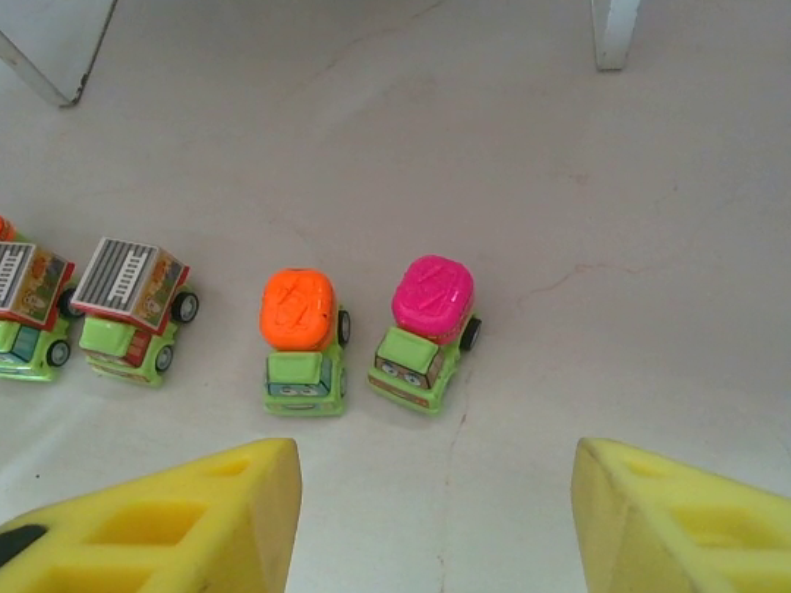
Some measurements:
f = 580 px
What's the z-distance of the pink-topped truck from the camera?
195 millimeters

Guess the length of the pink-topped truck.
56 millimeters

